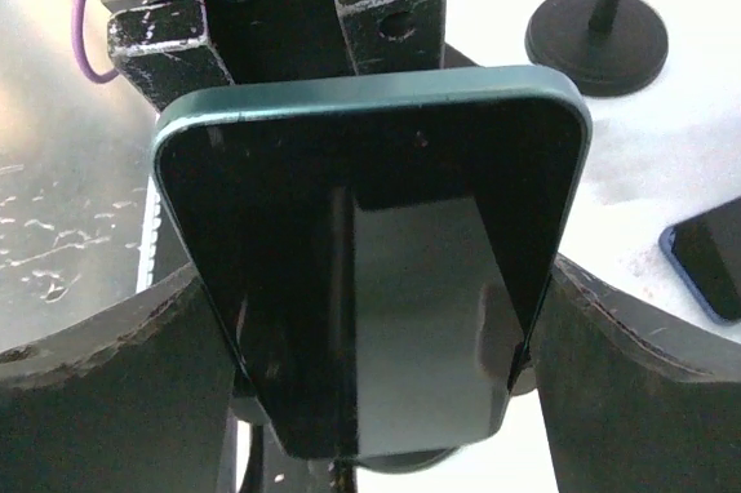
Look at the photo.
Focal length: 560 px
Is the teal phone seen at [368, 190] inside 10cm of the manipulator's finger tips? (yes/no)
yes

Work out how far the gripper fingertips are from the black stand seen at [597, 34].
36.6cm

